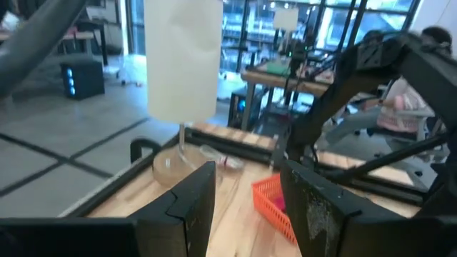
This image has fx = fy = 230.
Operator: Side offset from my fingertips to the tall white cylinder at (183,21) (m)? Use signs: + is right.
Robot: -0.096
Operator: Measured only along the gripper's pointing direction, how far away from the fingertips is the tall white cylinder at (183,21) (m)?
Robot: 0.363
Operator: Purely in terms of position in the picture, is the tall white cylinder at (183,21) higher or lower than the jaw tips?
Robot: higher
